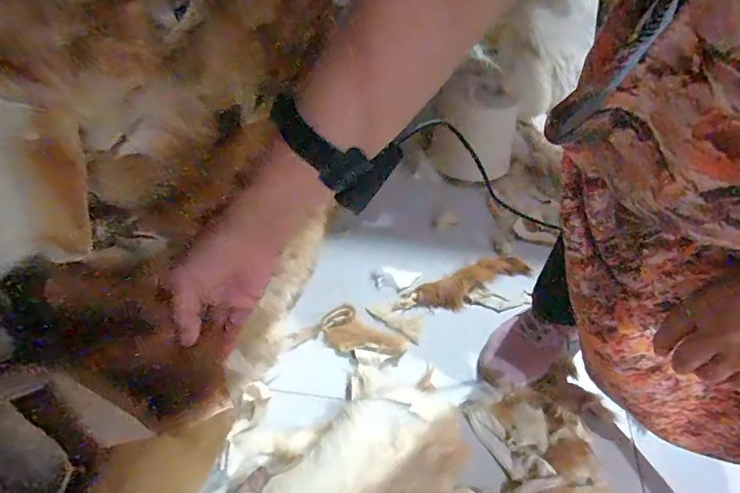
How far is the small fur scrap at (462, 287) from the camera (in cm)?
76.2
